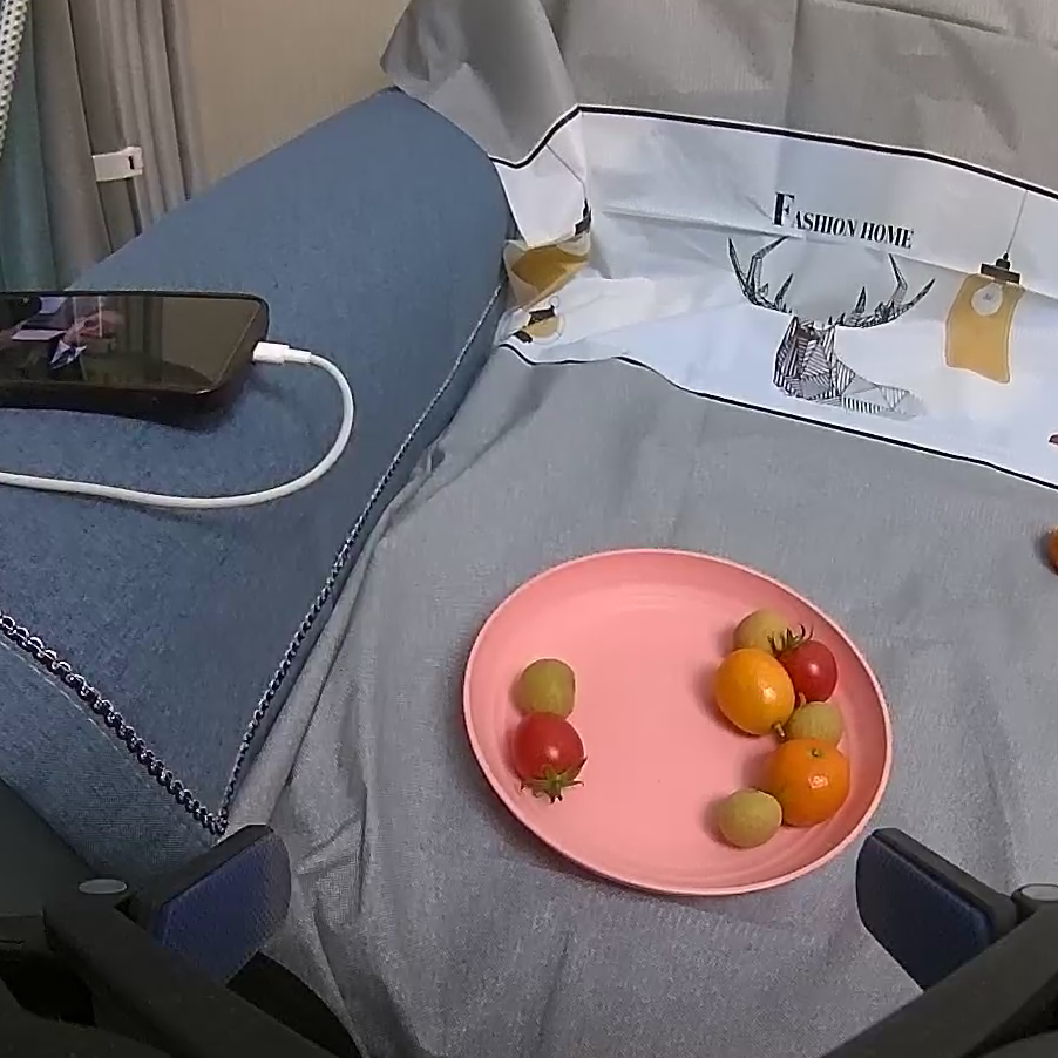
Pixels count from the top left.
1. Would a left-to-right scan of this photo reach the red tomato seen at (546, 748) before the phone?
no
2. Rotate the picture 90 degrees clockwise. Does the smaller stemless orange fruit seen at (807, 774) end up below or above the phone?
below
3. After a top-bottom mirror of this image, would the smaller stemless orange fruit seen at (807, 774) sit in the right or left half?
right
